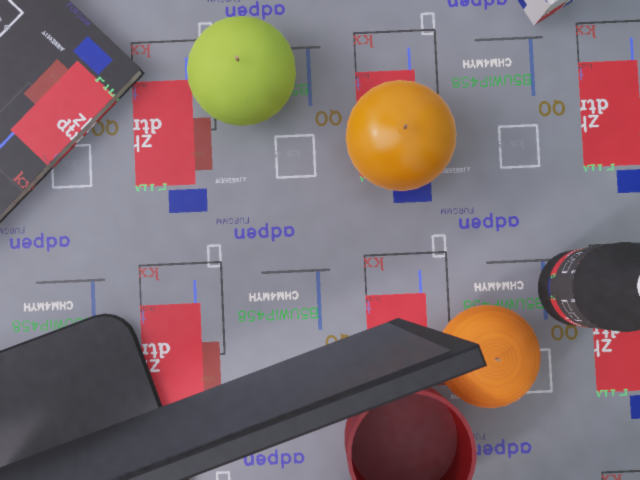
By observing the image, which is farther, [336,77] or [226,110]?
[336,77]

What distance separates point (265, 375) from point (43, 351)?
268 millimetres

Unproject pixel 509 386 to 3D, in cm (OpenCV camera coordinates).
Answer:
(13.8, 10.7, 76.8)

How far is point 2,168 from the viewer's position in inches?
32.38

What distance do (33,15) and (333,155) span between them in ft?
0.856

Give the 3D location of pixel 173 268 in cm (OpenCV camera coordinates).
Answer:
(-11.7, 2.3, 83.8)

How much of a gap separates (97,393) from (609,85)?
0.475 meters

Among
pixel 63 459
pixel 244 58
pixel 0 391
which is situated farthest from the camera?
pixel 0 391

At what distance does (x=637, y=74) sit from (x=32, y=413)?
0.551 metres

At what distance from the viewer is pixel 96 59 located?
827 millimetres

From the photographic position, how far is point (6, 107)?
825mm

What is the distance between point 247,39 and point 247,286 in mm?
195

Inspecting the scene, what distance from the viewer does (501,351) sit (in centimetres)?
76.3

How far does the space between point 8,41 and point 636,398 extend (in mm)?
570

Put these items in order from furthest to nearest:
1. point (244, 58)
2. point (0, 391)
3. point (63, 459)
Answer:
point (0, 391), point (244, 58), point (63, 459)

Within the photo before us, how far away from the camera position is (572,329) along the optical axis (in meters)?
0.835

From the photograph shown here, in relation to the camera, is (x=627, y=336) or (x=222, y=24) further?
(x=627, y=336)

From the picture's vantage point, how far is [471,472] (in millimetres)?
744

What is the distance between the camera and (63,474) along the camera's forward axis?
0.459 m

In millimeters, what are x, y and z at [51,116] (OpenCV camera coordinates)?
(-210, -97, 824)

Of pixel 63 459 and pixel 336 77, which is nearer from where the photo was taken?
pixel 63 459

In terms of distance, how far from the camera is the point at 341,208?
84.0 cm

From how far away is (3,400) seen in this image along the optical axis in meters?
0.823
